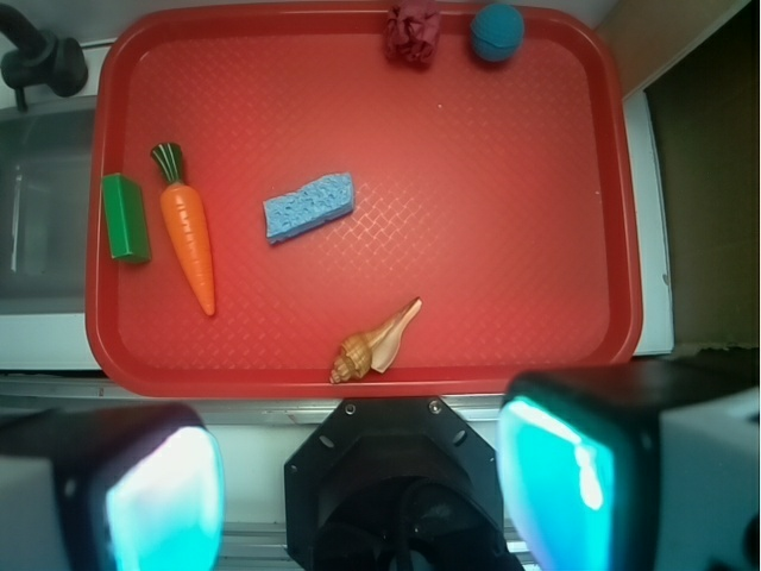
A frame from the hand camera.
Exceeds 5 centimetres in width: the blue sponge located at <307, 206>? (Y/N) N
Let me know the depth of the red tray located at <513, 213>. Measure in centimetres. Approximately 30.1 centimetres
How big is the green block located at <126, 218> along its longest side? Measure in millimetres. Approximately 66 millimetres
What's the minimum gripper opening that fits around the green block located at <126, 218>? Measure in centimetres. Approximately 2.6 centimetres
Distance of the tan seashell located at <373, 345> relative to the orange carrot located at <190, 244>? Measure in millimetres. Approximately 148 millimetres
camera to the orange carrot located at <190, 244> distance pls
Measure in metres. Approximately 0.275 metres
